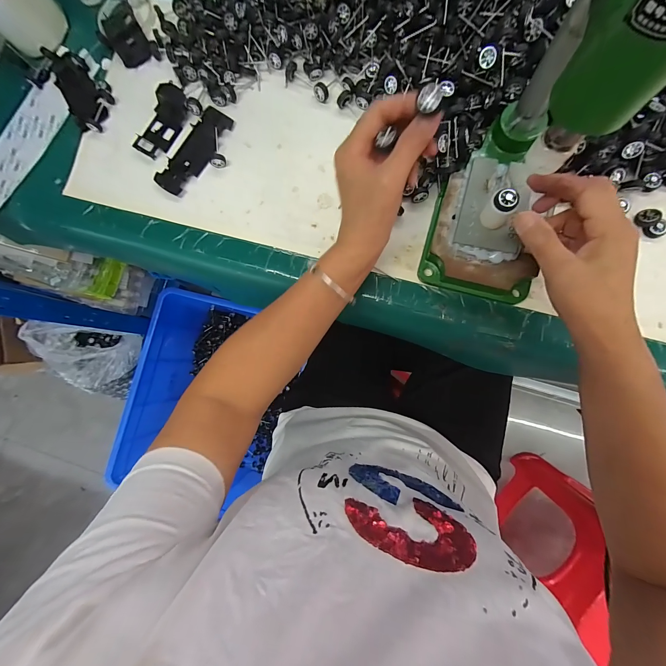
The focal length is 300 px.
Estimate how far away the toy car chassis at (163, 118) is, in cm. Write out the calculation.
Opposite edges: (179, 87), (148, 156)
True size ≈ 10.1 cm
Size in the image = √((179 − 148)² + (156 − 87)²) = 76 px
Depth = focal length × true size ÷ size in the image = 300 × 10.1 ÷ 76 = 39.9 cm
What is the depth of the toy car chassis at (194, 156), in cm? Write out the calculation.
Opposite edges: (225, 114), (166, 191)
True size ≈ 12.8 cm
Size in the image = √((225 − 166)² + (191 − 114)²) = 97 px
Depth = focal length × true size ÷ size in the image = 300 × 12.8 ÷ 97 = 39.6 cm
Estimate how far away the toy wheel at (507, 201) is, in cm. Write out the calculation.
Opposite edges: (493, 200), (519, 200)
True size ≈ 2.4 cm
Size in the image = 519 − 493 = 26 px
Depth = focal length × true size ÷ size in the image = 300 × 2.4 ÷ 26 = 27.7 cm
